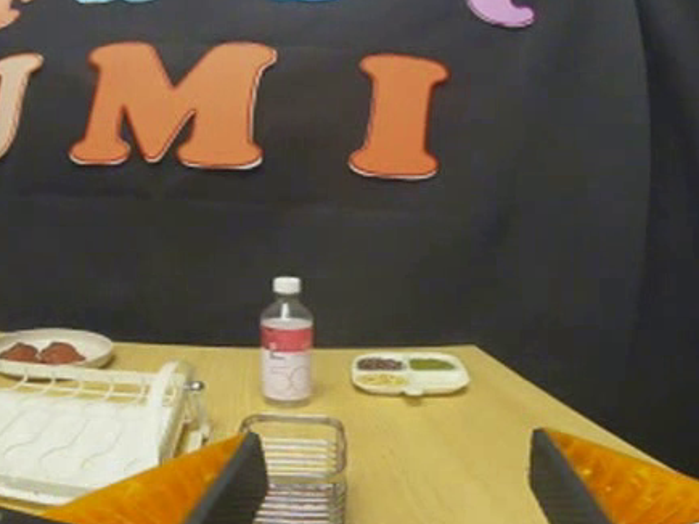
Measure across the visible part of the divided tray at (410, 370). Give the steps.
Actual size ≈ 16.3 cm
Opposite edges: (351, 375), (468, 375)
Apparent size = 468 - 351 = 117 px
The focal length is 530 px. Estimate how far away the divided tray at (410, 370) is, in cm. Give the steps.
Distance from the camera = focal length · actual size / apparent size = 530 · 16.3 / 117 = 73.8 cm
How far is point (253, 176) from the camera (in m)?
0.843
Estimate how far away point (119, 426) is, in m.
0.457
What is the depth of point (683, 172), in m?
0.859
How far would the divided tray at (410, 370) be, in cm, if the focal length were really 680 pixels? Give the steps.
Distance from the camera = focal length · actual size / apparent size = 680 · 16.3 / 117 = 94.7 cm
